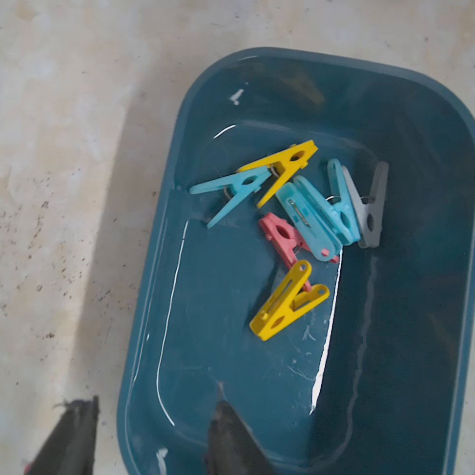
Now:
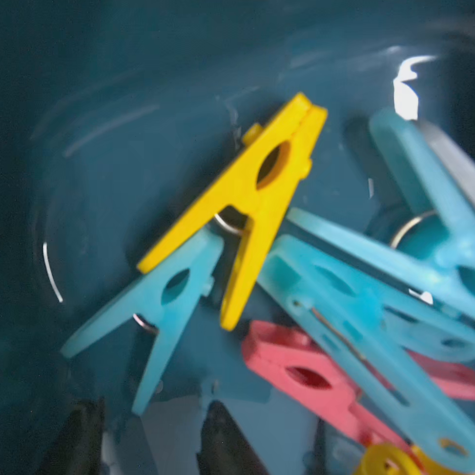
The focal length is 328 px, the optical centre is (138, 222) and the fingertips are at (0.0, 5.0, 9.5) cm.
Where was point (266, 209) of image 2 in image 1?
[290, 168]
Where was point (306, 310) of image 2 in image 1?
[291, 204]
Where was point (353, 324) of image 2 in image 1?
[306, 209]
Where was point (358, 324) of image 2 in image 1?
[308, 209]
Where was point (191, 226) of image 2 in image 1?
[263, 162]
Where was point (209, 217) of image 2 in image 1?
[270, 162]
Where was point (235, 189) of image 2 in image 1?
[283, 157]
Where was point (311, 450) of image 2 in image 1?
[269, 276]
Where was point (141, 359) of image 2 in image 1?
[219, 207]
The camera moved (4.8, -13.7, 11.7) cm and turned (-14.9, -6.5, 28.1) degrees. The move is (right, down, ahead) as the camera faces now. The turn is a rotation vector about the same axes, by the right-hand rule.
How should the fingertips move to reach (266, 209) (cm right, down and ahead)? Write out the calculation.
Same point in image 1: (290, 168)
Lens distortion: small
Without the rotation = (290, 168) rotated by (14.9, 6.5, -28.1) degrees = (283, -19)
Parallax in y = -19 - 209 = -228 px
Pixels from centre = -19 - 222 = -241 px
Depth = (focal length · move down - pixels from centre · move ahead) / parallax = (328 · (-13.7) - (-241) · 11.7) / (-228) = (-4493.6 - (-2819.7)) / (-228) = -1673.9 / (-228) = 7.3 cm
Right of the camera = (x - centre x) · depth / focal length = (266 - 138) · 7.3 / 328 = 2.8 cm
Down from the camera = (y - centre y) · depth / focal length = (209 - 222) · 7.3 / 328 = -0.3 cm
Offset = (right, down, depth) - fingertips = (2.8, -0.3, 7.3) - (0.0, 5.0, 9.5) = (2.8, -5.3, -2.2) cm
Between the fingers? no
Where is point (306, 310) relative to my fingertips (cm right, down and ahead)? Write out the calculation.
Same point in image 1: (291, 204)
Lens distortion: small
Without the rotation = (291, 204) rotated by (14.9, 6.5, -28.1) degrees = (299, 22)
Parallax in y = 22 - 310 = -288 px
Pixels from centre = 22 - 222 = -200 px
Depth = (focal length · move down - pixels from centre · move ahead) / parallax = (328 · (-13.7) - (-200) · 11.7) / (-288) = (-4493.6 - (-2340)) / (-288) = -2153.6 / (-288) = 7.5 cm
Right of the camera = (x - centre x) · depth / focal length = (306 - 138) · 7.5 / 328 = 3.8 cm
Down from the camera = (y - centre y) · depth / focal length = (310 - 222) · 7.5 / 328 = 2.0 cm
Offset = (right, down, depth) - fingertips = (3.8, 2.0, 7.5) - (0.0, 5.0, 9.5) = (3.8, -3.0, -2.0) cm
Between the fingers? no
